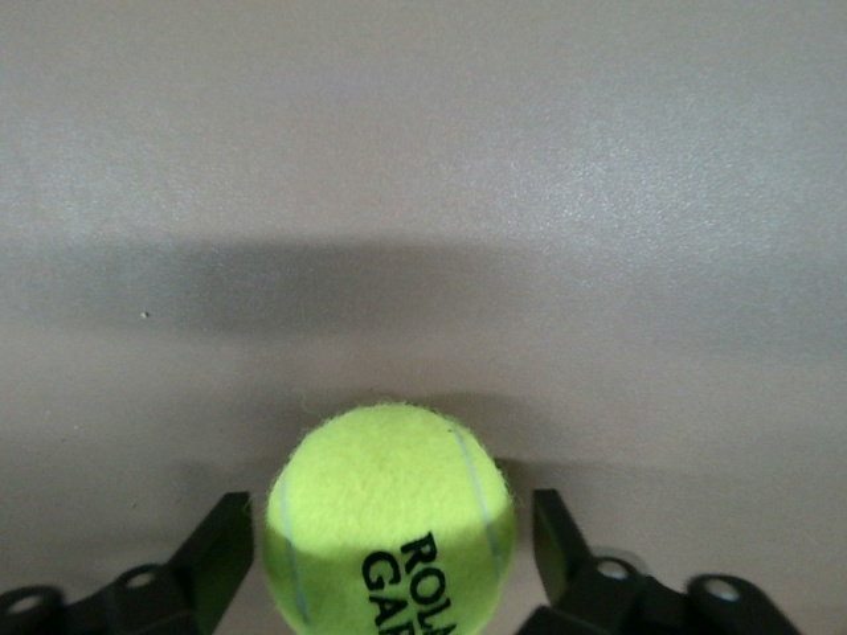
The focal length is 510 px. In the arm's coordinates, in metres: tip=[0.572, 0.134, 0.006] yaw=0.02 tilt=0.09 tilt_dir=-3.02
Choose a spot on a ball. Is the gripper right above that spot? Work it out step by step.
Ball: at (392, 523)
Where the gripper would land: (392, 506)
Gap right in the image ≈ 0.006 m
Gap up in the image ≈ 0.018 m (measured in the arm's xy plane; from this camera angle, the point appears below the landing spot)
Image right, in the arm's axes = (cos(yaw), sin(yaw)) = (cos(0.02), sin(0.02)) = (1.000, 0.020)
Image up, in the arm's axes = (-sin(yaw), cos(yaw)) = (-0.020, 1.000)
Move = gap right × image right + gap up × image up = 0.006 × (1.000, 0.020) + 0.018 × (-0.020, 1.000) = (0.006, 0.018) m
Goal = tip + move = (0.572, 0.134) + (0.006, 0.018) = (0.578, 0.152) m
Distance to move = √(0.006² + 0.018²) = 0.019 m
Lined up (within 0.02 m)? 0.019 < 0.02, so yes
